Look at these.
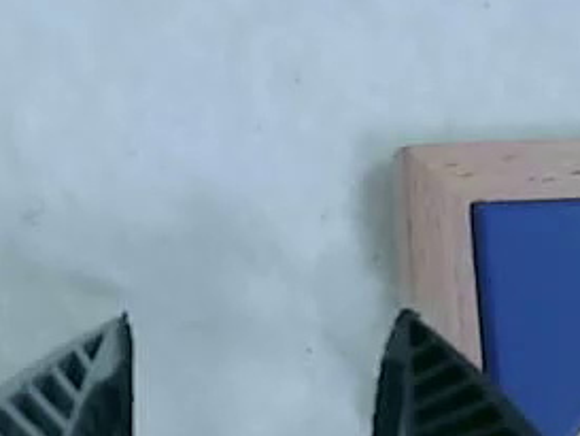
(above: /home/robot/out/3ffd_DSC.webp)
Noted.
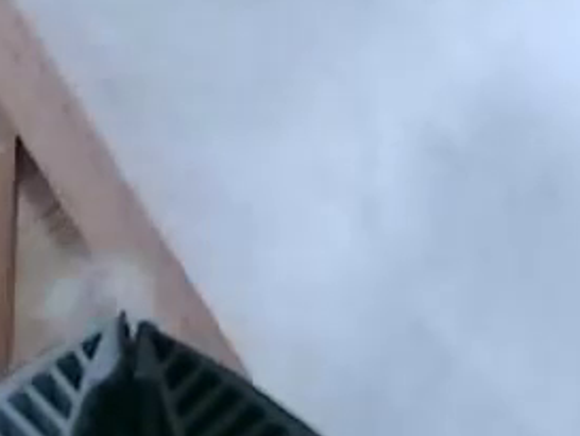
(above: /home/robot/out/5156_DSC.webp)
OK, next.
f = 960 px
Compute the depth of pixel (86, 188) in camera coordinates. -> 13.6 centimeters
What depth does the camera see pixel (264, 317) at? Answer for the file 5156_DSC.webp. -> 14.4 centimeters
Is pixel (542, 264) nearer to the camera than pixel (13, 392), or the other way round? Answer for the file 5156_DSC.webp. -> pixel (13, 392)
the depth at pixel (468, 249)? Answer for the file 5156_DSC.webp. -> 14.9 centimeters
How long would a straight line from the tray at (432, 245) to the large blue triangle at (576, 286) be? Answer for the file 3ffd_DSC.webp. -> 2.1 centimeters
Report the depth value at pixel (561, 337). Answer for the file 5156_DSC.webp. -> 15.2 centimeters
